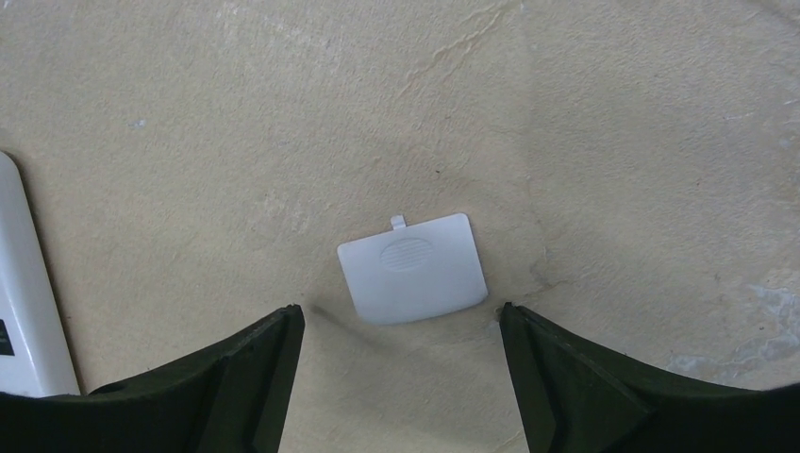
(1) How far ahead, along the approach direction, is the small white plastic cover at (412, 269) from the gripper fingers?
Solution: 0.9 centimeters.
